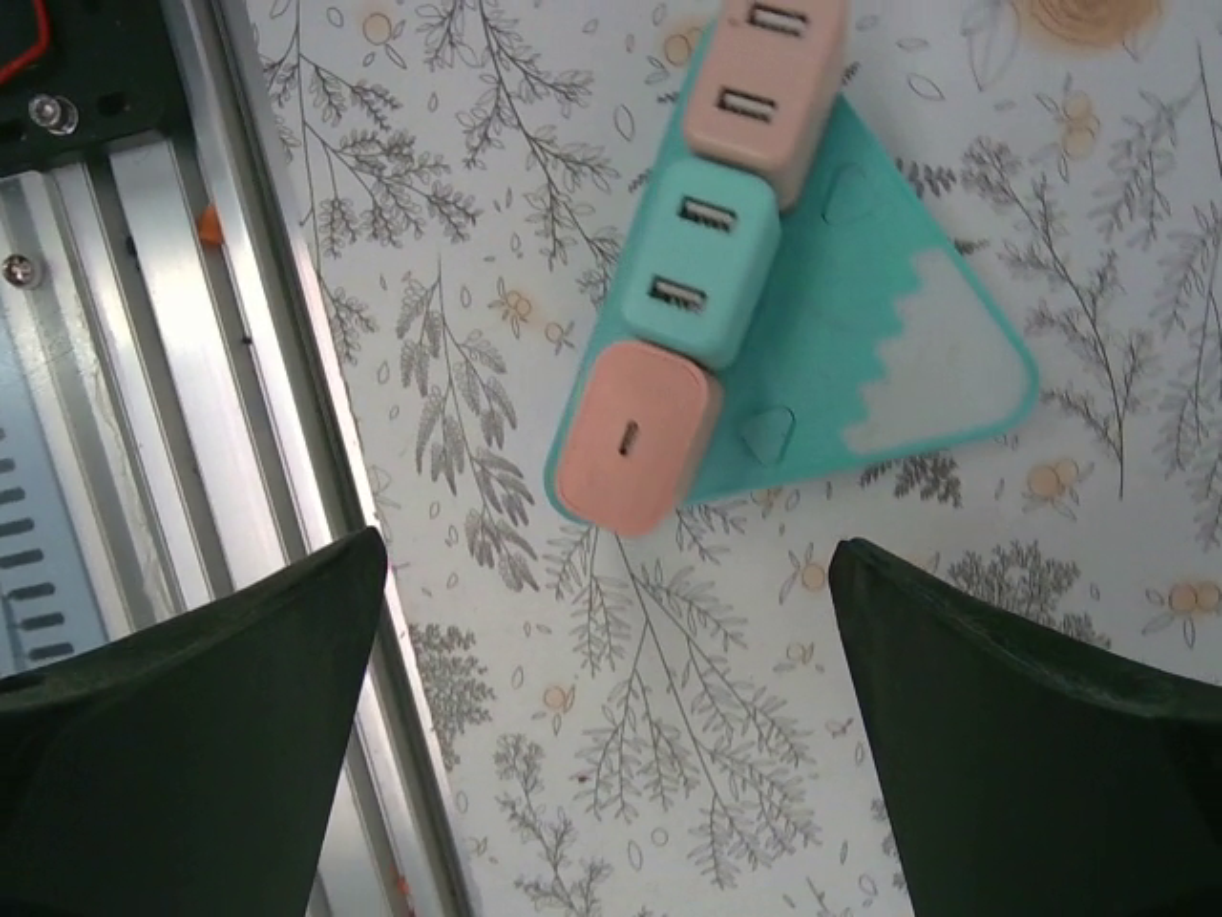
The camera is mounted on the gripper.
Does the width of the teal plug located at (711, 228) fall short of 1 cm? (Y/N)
N
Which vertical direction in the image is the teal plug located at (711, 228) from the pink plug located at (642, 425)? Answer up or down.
Up
